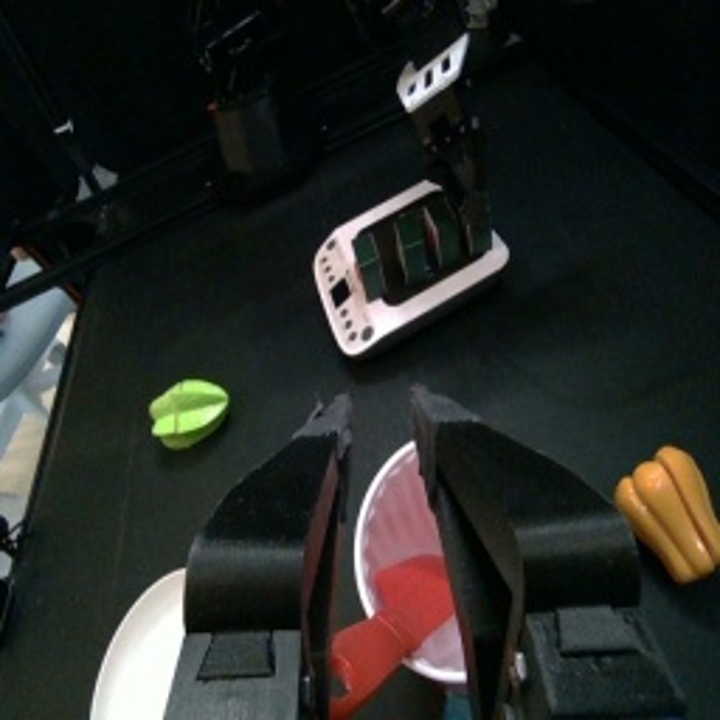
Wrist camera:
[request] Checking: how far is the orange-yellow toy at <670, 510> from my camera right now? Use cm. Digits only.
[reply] 26.5
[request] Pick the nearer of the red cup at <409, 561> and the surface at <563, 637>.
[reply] surface at <563, 637>
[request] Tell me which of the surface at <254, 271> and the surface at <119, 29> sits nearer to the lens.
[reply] surface at <254, 271>
